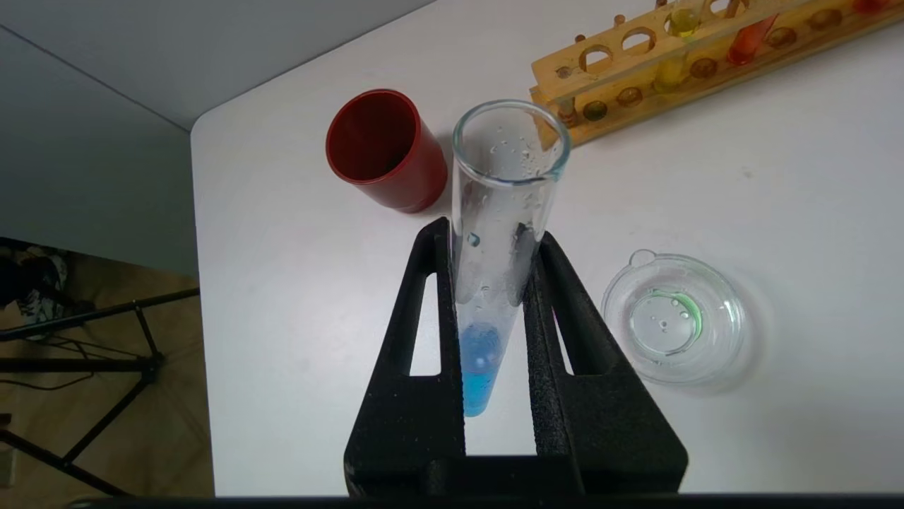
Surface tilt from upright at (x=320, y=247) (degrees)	90
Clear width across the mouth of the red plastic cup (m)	0.076
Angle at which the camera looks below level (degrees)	67
